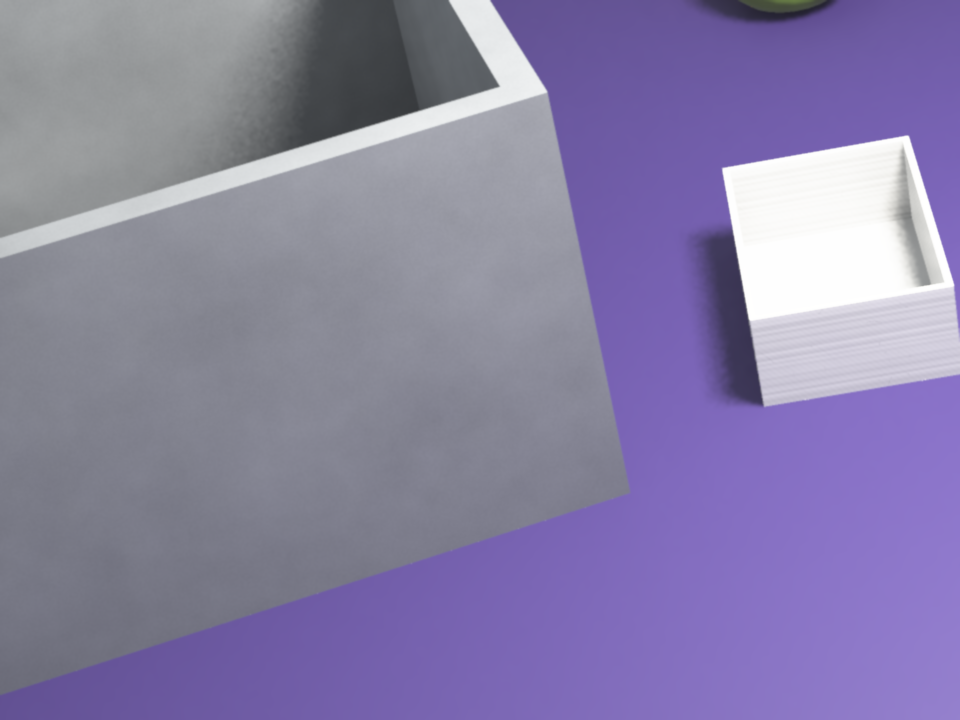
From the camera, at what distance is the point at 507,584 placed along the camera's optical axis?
90.2 cm

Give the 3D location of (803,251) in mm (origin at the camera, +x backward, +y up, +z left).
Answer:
(-1032, 44, -131)

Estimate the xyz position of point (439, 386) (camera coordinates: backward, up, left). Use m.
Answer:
(-0.886, -0.009, 0.014)

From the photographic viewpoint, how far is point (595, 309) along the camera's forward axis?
3.390 feet

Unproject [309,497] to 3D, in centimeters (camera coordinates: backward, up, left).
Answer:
(-89.6, -4.9, 6.0)

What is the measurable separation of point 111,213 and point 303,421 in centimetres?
10.5

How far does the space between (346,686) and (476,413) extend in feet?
0.347

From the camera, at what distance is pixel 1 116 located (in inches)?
41.78

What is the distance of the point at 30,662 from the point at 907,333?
34.1 centimetres

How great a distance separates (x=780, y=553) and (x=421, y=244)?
6.58 inches

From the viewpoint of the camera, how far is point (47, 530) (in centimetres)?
87.6

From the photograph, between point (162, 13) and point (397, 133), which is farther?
point (162, 13)

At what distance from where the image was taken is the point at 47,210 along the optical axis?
1.089 meters

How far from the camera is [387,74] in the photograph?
109.6 centimetres

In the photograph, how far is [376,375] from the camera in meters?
0.877

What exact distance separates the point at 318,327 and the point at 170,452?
0.068m

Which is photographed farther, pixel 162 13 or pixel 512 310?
pixel 162 13

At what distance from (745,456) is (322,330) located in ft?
0.571

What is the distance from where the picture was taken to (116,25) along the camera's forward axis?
105.3 centimetres

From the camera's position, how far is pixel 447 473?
2.972 feet
